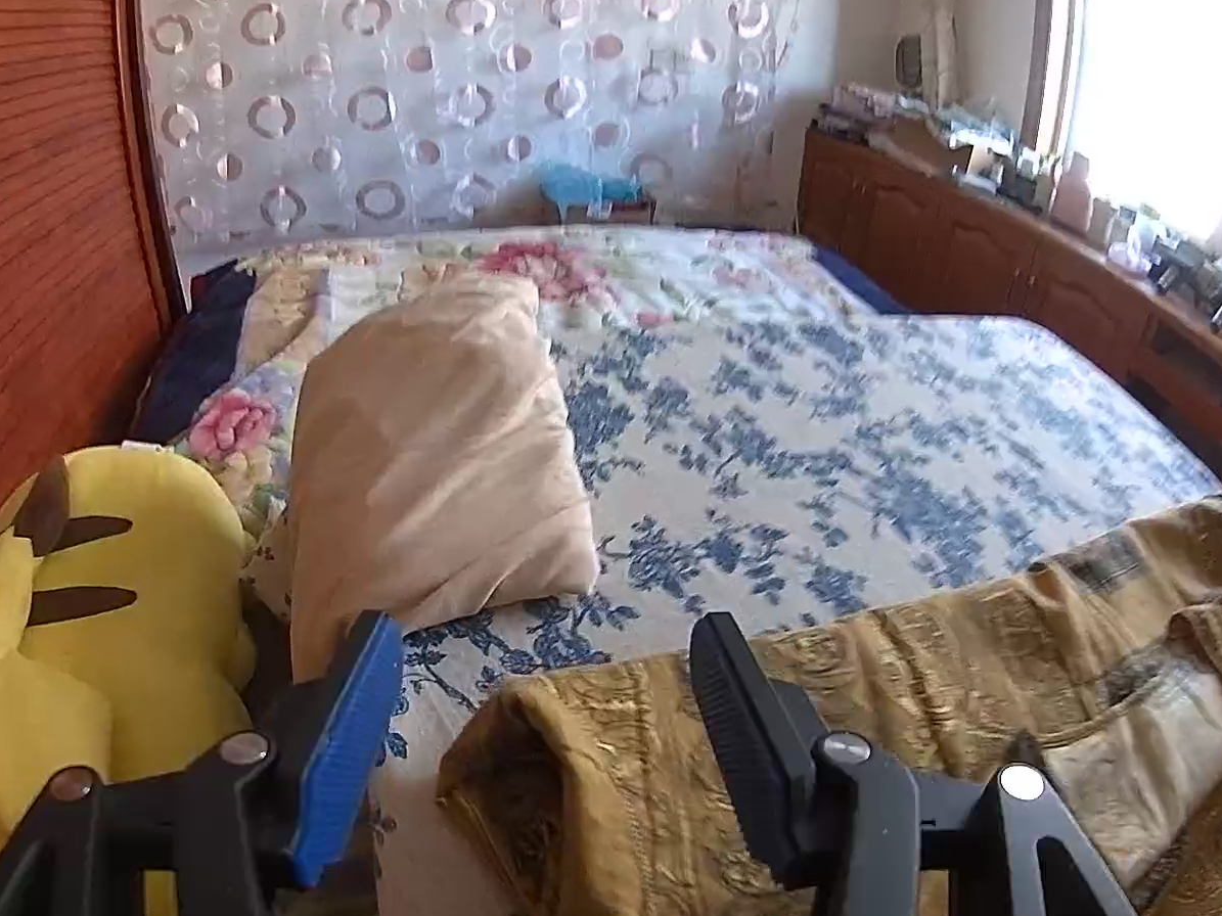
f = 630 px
sensor-to-yellow plush toy distance (cm):
31.2
the beige pillow breadth (cm):
14.8
the beige pillow distance from lens (cm):
28.2
the gold patterned garment camera depth (cm):
19.0
